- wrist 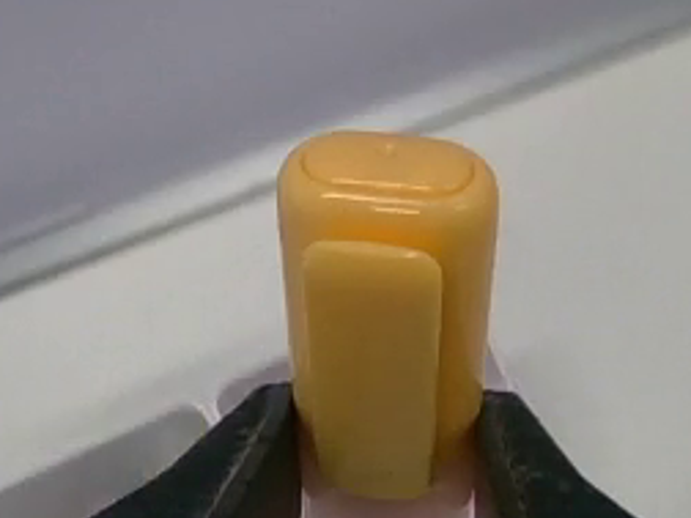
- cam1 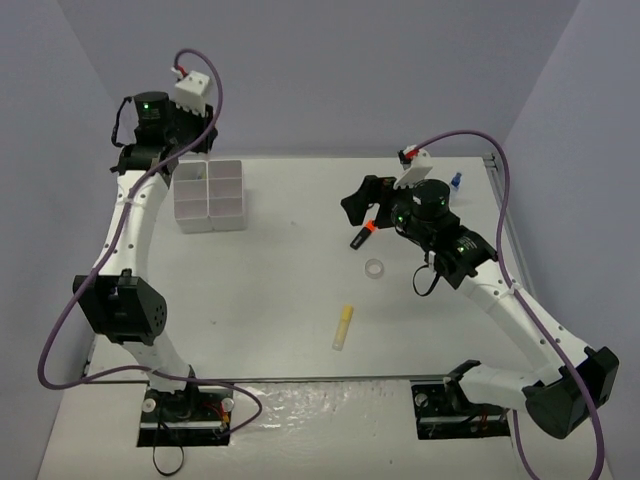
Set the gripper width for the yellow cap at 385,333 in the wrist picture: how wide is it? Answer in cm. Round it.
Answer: Looks like 2 centimeters.
